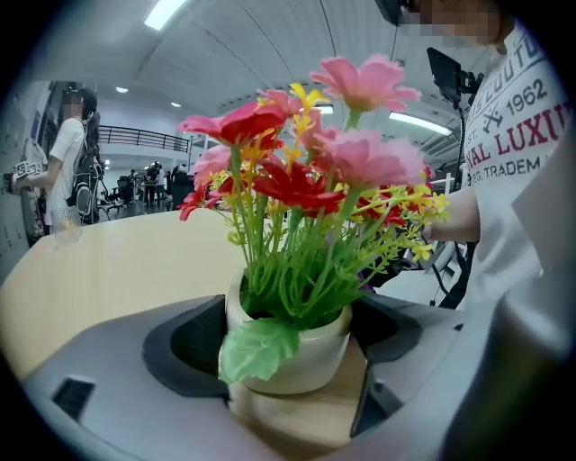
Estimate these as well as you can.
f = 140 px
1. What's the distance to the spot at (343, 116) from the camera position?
99.3 in
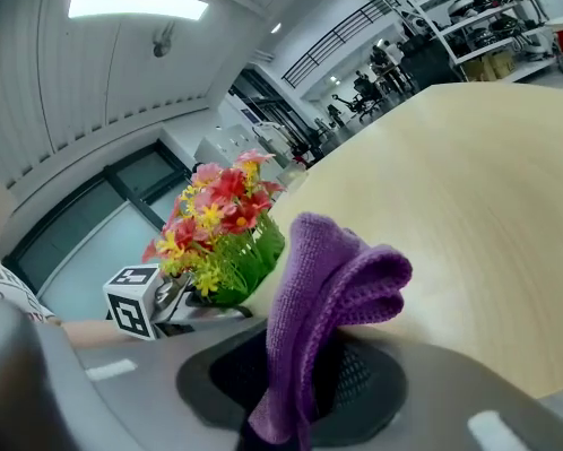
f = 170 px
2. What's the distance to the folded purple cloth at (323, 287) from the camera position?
3.1 in
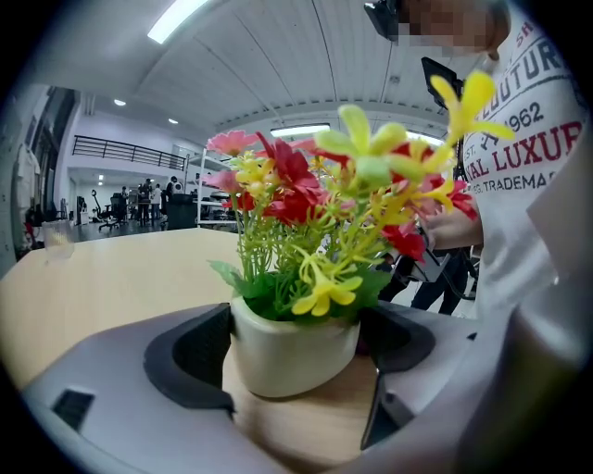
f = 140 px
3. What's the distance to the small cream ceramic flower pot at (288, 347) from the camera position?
3.1 in
